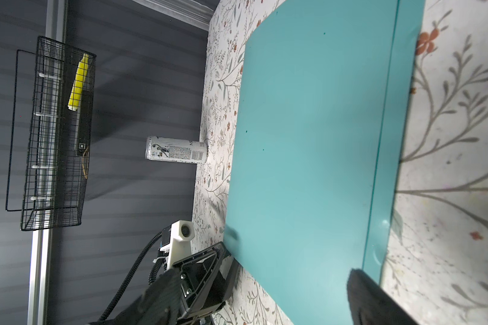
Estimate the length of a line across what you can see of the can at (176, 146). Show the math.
Physical size ≈ 5.4 cm
Edges: (175, 161), (177, 139)
Apparent size = √((177 − 175)² + (161 − 139)²) = 22 px
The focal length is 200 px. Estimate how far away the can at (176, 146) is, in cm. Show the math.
Distance = focal length × physical size / apparent size = 200 × 5.4 / 22 = 49.1 cm
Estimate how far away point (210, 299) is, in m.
0.288
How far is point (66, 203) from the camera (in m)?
0.551
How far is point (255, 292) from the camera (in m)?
0.273
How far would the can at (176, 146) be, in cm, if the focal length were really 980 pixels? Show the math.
Distance = focal length × physical size / apparent size = 980 × 5.4 / 22 = 240.5 cm
